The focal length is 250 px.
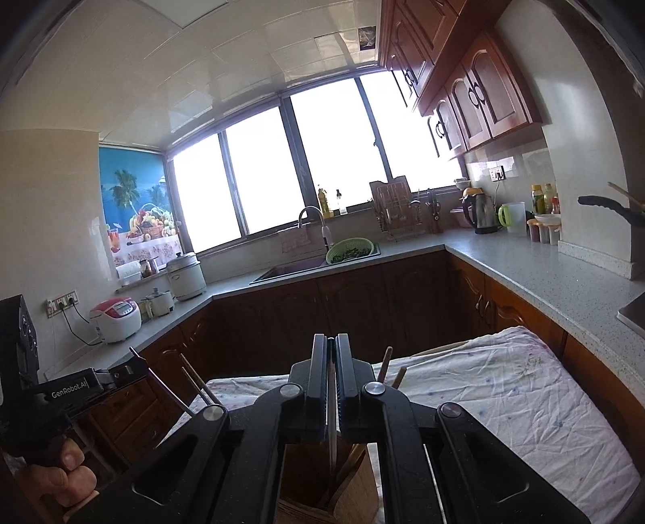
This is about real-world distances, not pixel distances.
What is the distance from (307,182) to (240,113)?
0.976m

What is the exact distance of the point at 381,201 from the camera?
1552 mm

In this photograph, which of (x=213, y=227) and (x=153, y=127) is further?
(x=213, y=227)

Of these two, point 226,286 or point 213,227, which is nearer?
point 226,286

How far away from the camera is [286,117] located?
5.963ft

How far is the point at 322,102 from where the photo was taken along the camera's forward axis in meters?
1.756

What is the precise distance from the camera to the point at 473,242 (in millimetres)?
1057

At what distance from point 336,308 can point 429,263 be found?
0.565 meters

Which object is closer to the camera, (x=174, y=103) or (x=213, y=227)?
(x=174, y=103)

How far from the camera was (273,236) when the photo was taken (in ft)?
6.320

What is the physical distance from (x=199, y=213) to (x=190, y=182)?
351 millimetres

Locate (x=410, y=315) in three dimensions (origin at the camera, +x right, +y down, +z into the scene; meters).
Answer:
(0.459, 0.214, 1.318)

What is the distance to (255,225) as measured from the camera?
213.5cm

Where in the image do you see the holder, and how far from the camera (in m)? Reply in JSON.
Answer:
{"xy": [355, 484], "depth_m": 0.145}

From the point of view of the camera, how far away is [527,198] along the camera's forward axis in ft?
3.164

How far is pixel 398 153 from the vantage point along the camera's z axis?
177.8 cm

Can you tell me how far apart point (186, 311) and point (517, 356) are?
1.472m

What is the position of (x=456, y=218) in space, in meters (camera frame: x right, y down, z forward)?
(0.893, -0.407, 1.533)

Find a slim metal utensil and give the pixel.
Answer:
(331, 435)
